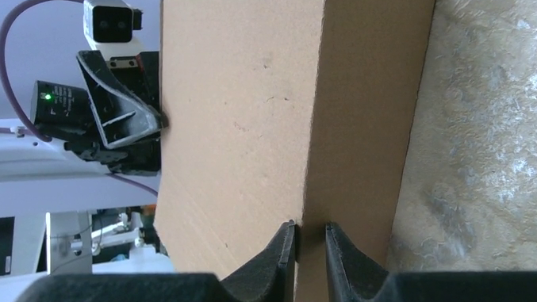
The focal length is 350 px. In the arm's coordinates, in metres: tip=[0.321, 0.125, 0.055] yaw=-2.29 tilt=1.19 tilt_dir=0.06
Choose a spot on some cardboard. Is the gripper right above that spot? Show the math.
Cardboard: pixel (295, 40)
Going straight down, the gripper lands at: (348, 214)
Offset right in the picture ≈ -0.006 m
Offset up in the picture ≈ 0.077 m
Picture right, in the arm's axes = (cos(yaw), sin(yaw)) = (cos(-2.29), sin(-2.29)) = (-0.659, -0.752)
Picture up, in the arm's axes = (-sin(yaw), cos(yaw)) = (0.752, -0.659)
Move = offset right · picture right + offset up · picture up = -0.006 · (-0.659, -0.752) + 0.077 · (0.752, -0.659) = (0.062, -0.046) m
Goal = tip + move = (0.321, 0.125) + (0.062, -0.046) = (0.383, 0.079) m
Length of the move = √(0.062² + (-0.046)²) = 0.077 m
Lined up (within 0.02 m)? 0.077 ≥ 0.02, so no
